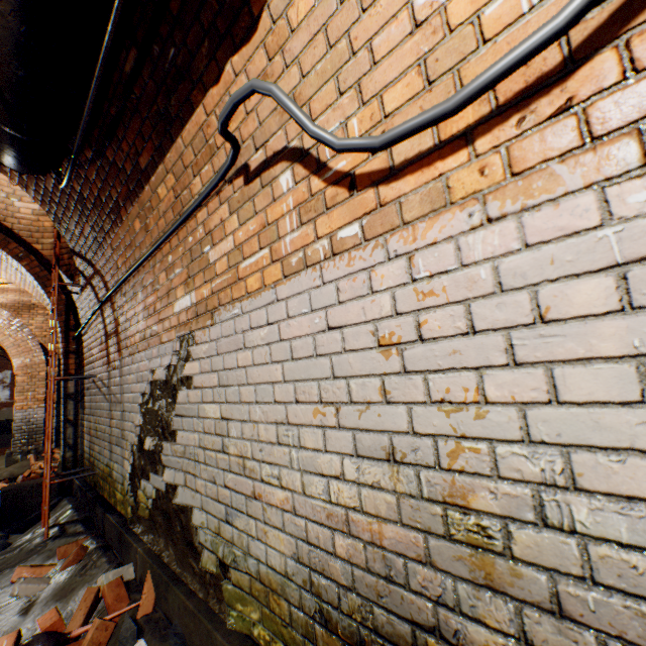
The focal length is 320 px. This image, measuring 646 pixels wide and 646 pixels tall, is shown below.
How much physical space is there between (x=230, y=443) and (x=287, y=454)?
509 millimetres

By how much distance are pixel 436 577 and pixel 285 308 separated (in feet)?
3.54

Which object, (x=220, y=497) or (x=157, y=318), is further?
(x=157, y=318)

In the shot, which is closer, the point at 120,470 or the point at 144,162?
the point at 144,162

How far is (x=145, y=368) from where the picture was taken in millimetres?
2893

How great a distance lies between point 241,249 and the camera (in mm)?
1718

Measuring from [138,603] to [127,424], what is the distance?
1.56 meters

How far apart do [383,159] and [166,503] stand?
8.89 ft

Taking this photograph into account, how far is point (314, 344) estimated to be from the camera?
51.8 inches

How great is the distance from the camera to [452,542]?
0.89 meters

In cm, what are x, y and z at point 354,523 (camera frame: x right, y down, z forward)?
(11, 71, 114)

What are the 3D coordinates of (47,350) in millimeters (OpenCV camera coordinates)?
(-8276, 835, 9719)

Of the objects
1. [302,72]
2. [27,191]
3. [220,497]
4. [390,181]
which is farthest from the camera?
[27,191]

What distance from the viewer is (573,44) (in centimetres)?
72

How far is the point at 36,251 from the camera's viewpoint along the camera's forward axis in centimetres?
502

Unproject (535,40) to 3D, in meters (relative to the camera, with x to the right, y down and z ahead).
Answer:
(0.45, -0.59, 0.68)

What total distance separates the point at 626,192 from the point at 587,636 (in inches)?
36.7

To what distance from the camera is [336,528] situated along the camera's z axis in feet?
3.94

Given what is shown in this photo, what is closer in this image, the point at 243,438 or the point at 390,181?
the point at 390,181

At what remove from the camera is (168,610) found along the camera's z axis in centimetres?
205

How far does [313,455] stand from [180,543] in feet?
5.35

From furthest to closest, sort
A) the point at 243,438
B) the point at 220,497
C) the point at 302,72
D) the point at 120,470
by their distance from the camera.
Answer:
1. the point at 120,470
2. the point at 220,497
3. the point at 243,438
4. the point at 302,72

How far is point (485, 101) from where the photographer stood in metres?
0.85
